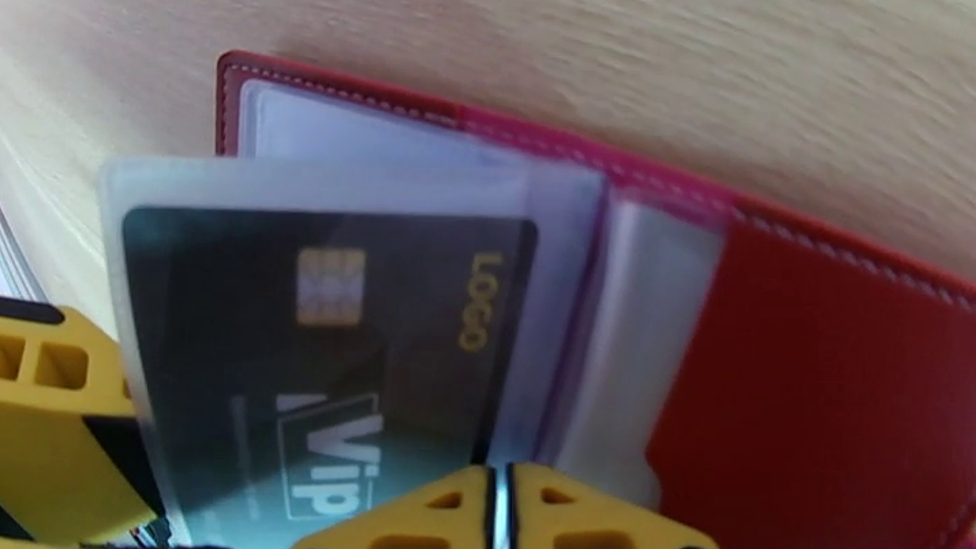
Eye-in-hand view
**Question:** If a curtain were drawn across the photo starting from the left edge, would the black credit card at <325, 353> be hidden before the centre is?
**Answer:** yes

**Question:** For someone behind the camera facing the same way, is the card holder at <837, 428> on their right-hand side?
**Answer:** yes

